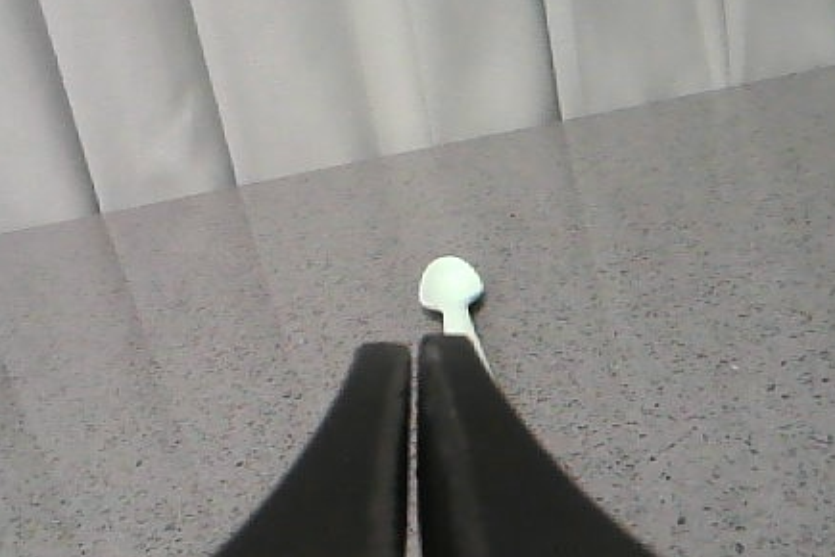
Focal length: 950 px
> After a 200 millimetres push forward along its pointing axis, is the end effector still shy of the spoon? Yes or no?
Yes.
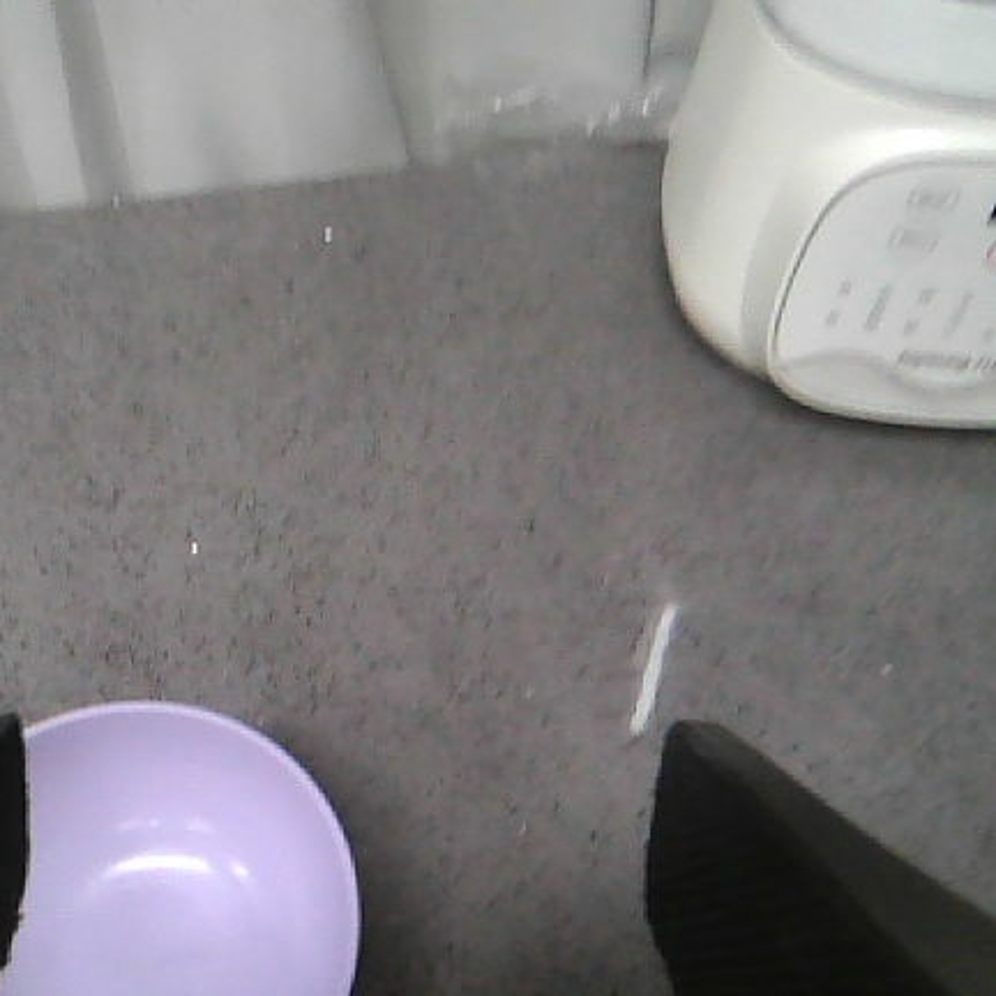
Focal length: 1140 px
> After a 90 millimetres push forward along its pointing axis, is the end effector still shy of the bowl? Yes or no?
Yes.
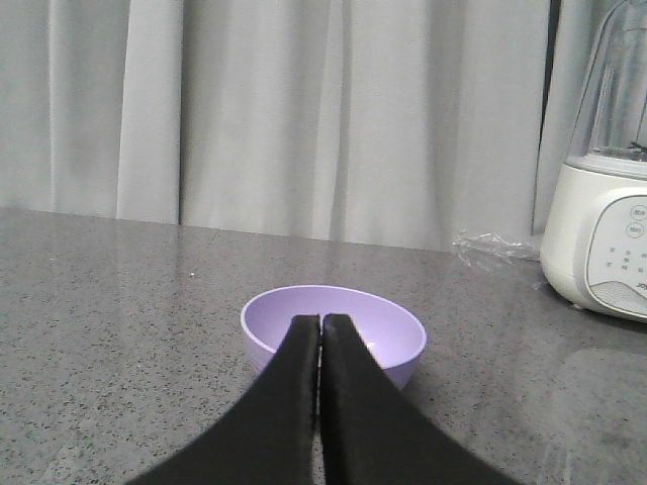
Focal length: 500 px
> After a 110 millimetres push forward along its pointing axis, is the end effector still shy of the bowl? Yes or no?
Yes.
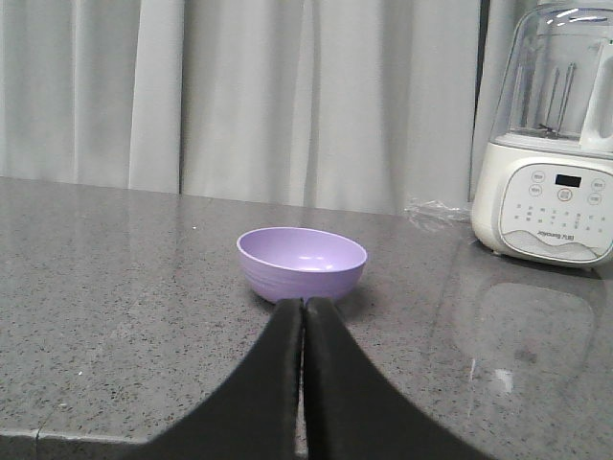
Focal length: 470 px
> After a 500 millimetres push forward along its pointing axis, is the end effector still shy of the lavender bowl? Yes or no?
No.
